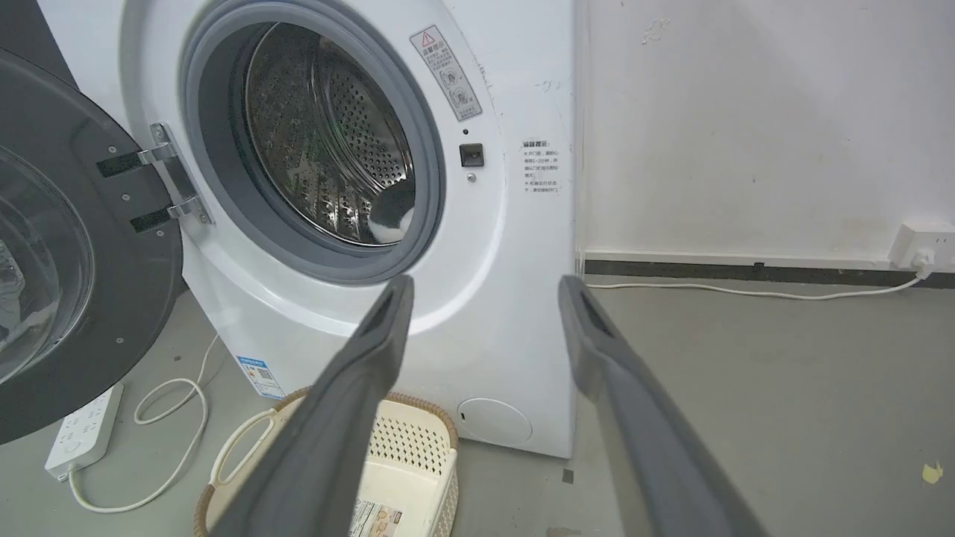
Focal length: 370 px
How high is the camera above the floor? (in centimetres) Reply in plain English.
The lens's height over the floor is 58.4 cm.
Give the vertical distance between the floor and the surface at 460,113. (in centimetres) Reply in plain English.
Relative to the floor, the height of the surface at 460,113 is 52.4 cm.
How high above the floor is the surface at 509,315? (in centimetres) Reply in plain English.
Relative to the floor, the height of the surface at 509,315 is 30.8 cm.
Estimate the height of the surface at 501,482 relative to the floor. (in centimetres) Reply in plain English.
The surface at 501,482 is 0.0 cm above the floor.
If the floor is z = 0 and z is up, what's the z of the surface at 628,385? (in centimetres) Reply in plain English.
The surface at 628,385 is 51.9 cm above the floor.
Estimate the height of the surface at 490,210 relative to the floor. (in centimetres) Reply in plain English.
The surface at 490,210 is 42.9 cm above the floor.
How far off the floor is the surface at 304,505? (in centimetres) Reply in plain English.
Relative to the floor, the height of the surface at 304,505 is 53.0 cm.
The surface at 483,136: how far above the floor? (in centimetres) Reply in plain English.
Relative to the floor, the height of the surface at 483,136 is 50.3 cm.
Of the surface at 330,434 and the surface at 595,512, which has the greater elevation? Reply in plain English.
The one that's higher is the surface at 330,434.
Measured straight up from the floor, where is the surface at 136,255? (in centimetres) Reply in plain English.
Measured up from the floor, the surface at 136,255 is at 41.2 cm.
